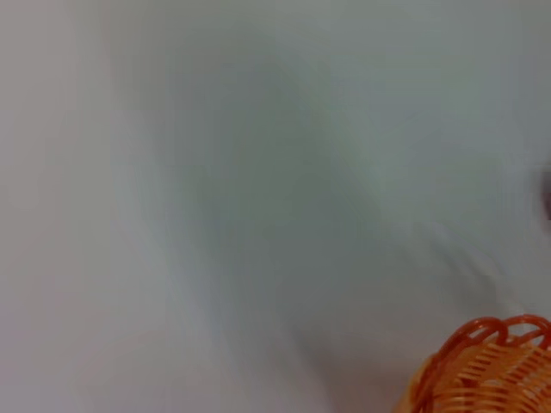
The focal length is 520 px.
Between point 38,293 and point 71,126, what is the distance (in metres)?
0.081

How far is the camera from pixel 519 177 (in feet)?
1.114

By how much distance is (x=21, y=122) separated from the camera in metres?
0.244

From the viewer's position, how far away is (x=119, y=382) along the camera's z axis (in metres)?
0.220

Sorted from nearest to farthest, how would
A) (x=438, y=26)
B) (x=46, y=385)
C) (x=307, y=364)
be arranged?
(x=46, y=385), (x=307, y=364), (x=438, y=26)

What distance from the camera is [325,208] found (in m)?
0.282

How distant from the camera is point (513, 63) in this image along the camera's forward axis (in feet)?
1.230

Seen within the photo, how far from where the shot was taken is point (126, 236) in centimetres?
24.1

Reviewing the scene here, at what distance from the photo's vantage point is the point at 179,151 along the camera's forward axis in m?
0.265

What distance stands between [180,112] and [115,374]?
0.431 ft

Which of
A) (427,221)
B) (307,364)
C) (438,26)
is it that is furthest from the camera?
(438,26)

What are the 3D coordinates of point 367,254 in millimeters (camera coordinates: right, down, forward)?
(52, 24, 282)

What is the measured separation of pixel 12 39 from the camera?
25.6 cm

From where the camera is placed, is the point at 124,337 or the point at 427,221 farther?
the point at 427,221

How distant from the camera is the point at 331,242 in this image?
27.6 centimetres

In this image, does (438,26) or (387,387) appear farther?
(438,26)

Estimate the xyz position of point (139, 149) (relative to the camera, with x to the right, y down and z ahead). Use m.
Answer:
(-0.064, -0.029, 0.258)

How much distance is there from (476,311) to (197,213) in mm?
163

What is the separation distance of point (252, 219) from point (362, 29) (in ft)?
0.506

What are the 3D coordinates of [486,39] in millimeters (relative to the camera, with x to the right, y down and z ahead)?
(153, -120, 374)

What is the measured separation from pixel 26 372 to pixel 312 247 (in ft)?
0.464

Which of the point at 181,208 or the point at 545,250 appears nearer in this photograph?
the point at 181,208

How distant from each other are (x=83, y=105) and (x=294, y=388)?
6.62 inches
